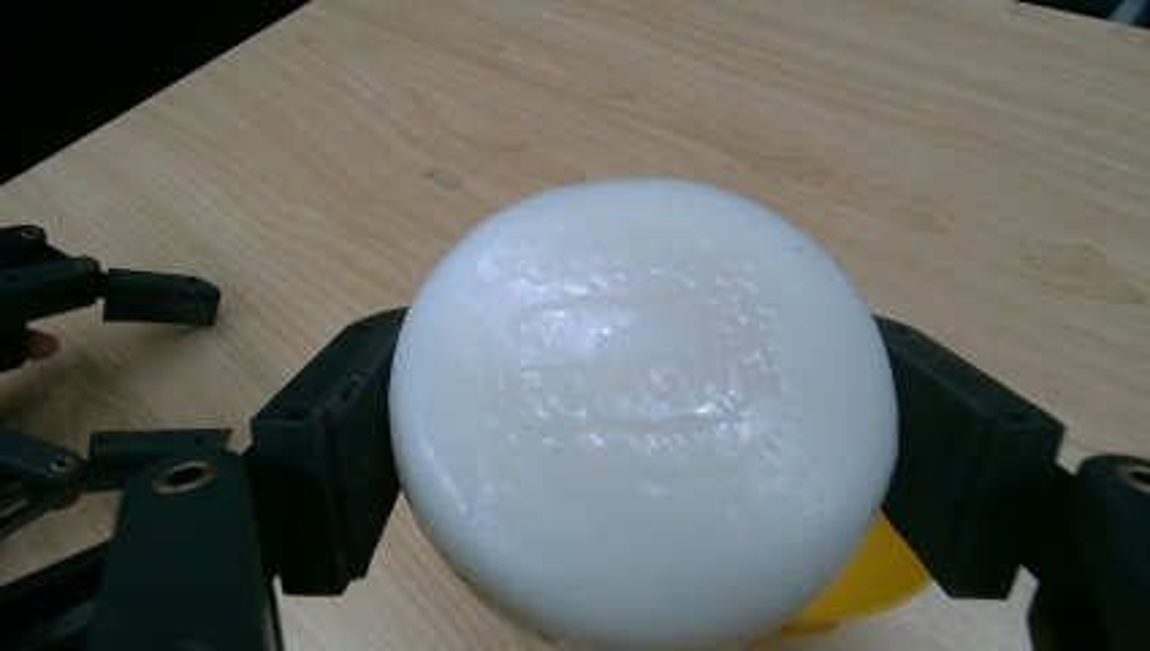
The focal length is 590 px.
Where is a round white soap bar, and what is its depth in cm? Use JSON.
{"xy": [644, 416], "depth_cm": 6.8}
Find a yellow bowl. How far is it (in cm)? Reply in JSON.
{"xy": [885, 576], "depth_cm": 13.0}
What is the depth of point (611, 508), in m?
0.065
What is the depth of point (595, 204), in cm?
8.3
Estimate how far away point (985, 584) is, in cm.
7.1
